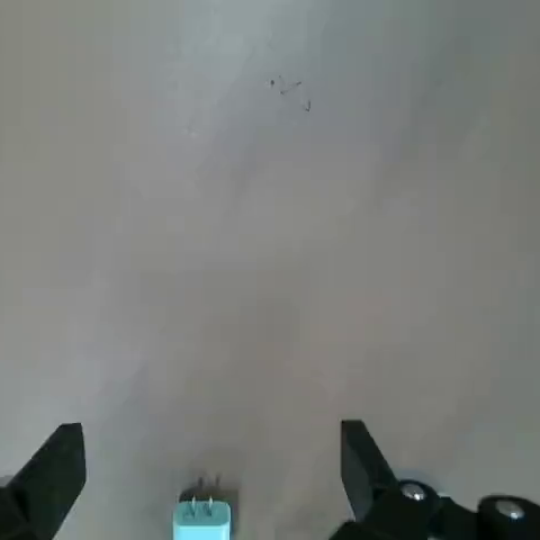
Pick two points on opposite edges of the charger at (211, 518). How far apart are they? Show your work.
Physical span ≈ 4.3 cm
Endpoints: (173, 518), (232, 518)
Span in pixels = 232 − 173 = 59 px
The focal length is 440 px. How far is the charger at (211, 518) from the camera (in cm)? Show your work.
Distance from the camera = focal length × physical span / span in pixels = 440 × 4.3 / 59 = 32.1 cm
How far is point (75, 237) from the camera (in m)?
0.298
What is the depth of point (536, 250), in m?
0.319
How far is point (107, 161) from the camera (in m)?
0.290
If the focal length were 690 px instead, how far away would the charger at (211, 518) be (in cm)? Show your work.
Distance from the camera = focal length × physical span / span in pixels = 690 × 4.3 / 59 = 50.3 cm
